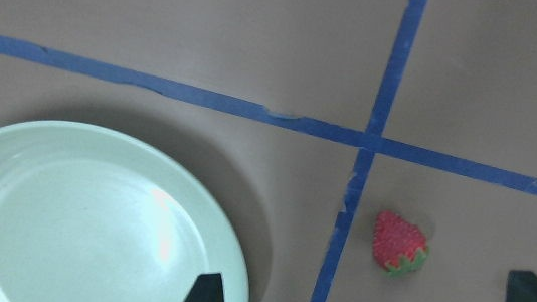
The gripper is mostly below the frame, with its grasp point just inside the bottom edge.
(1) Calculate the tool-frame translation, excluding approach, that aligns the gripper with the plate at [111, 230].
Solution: 145 mm to the left, then 20 mm down
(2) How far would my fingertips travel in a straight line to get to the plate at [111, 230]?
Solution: 188 mm
